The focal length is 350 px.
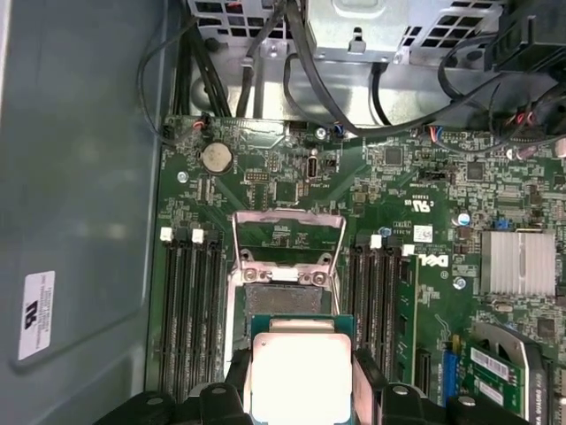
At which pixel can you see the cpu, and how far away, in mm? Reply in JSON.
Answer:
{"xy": [301, 373], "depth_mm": 148}

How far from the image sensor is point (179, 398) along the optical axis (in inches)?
9.19

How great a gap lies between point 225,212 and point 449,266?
159 millimetres

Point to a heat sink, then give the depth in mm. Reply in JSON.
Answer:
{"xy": [517, 260], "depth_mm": 232}

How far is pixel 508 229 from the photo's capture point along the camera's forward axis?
24.2 cm

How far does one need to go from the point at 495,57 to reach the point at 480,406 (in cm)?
18.6

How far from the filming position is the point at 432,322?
9.45 inches

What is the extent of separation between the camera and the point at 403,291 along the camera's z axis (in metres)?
0.225

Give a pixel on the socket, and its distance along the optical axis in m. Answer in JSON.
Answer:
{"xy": [285, 300], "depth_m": 0.237}

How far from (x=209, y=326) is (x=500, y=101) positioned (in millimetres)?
257

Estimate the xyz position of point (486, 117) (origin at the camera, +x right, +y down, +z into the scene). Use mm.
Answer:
(149, -71, 252)

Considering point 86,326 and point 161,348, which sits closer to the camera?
point 86,326

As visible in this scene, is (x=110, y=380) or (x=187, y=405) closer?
(x=187, y=405)

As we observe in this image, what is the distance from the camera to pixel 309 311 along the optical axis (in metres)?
0.237

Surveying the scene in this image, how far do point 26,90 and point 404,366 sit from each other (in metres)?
0.234

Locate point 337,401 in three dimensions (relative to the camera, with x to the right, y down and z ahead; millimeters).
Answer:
(24, 79, 149)

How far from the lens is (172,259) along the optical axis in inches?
9.34

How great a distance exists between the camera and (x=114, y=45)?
17.3 cm

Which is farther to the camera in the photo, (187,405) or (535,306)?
(535,306)

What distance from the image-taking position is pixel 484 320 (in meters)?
0.240
